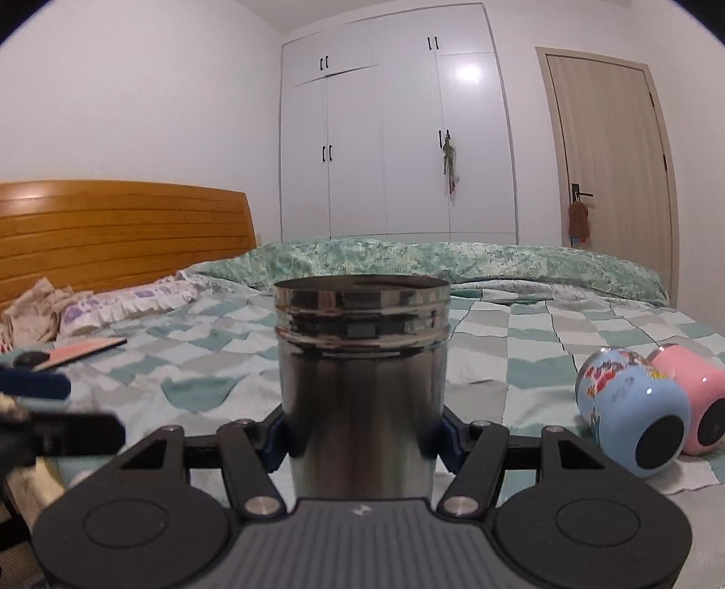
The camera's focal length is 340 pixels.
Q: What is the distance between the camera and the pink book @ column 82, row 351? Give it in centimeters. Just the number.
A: 53
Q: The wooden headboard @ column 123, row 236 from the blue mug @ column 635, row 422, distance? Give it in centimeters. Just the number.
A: 171
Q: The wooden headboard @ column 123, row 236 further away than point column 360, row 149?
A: Nope
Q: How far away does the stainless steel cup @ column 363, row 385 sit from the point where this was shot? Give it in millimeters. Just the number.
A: 88
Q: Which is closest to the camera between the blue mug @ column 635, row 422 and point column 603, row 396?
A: blue mug @ column 635, row 422
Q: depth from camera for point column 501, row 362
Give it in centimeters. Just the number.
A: 45
